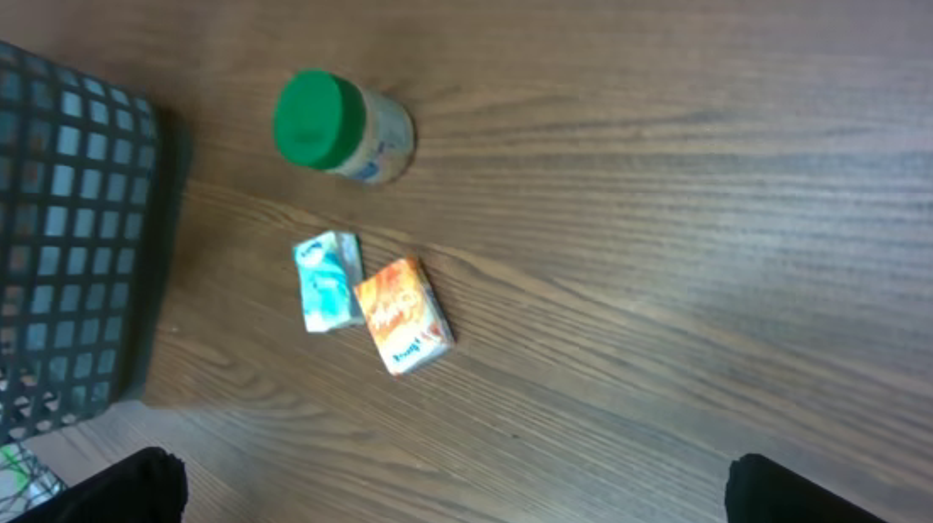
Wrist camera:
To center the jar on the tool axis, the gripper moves 8.1 centimeters left and 1.1 centimeters up.
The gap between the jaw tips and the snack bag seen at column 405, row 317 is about 30.4 centimeters.
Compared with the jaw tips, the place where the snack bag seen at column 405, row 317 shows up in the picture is higher.
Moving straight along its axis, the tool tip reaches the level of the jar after 29.4 centimeters.
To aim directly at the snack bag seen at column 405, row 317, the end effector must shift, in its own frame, down.
